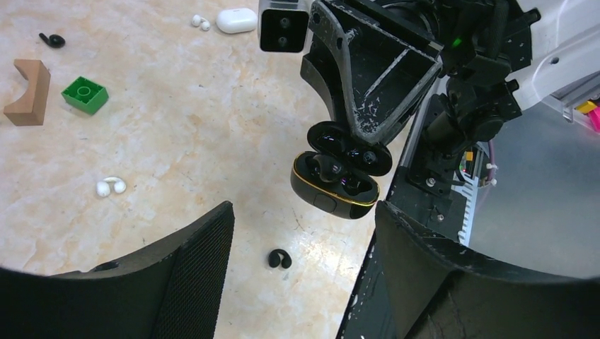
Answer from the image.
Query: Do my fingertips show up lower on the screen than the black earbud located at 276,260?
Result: no
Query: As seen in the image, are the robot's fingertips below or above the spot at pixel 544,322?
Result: above
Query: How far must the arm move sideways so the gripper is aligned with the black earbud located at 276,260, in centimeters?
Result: left by 3.2
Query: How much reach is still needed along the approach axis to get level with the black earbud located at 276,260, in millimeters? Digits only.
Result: 60
